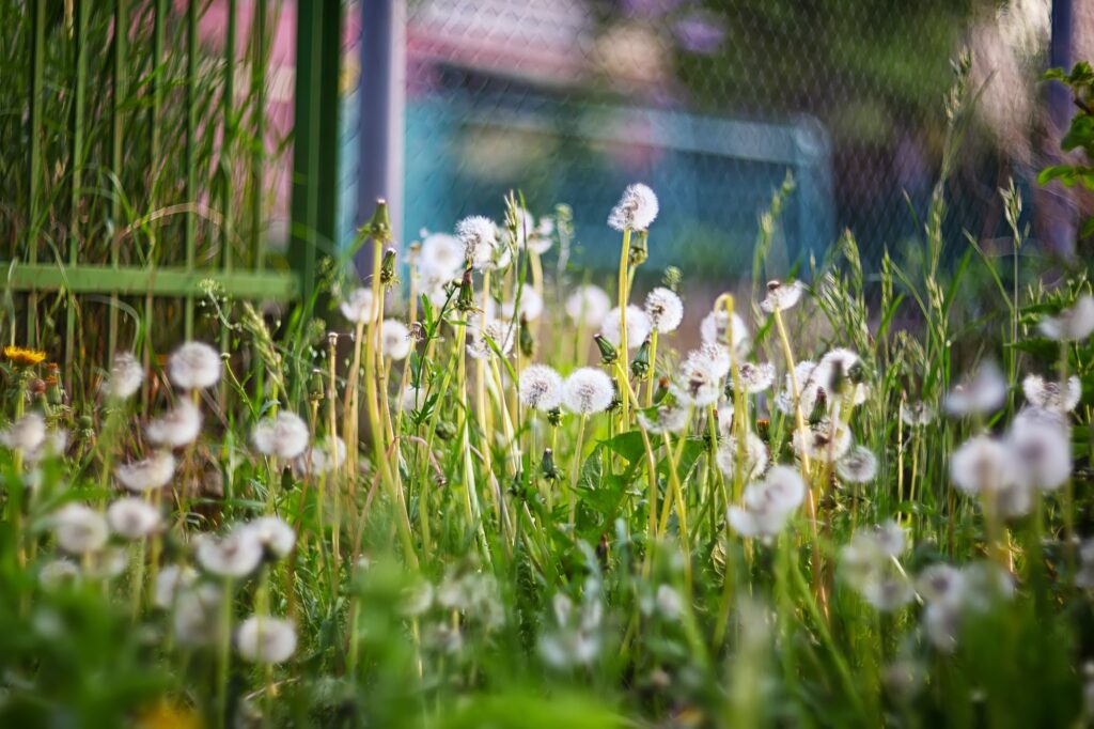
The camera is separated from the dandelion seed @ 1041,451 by 85.5 centimeters.
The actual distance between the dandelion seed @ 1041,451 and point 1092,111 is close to 31.4 centimeters.
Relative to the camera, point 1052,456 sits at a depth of 85.4 centimeters.
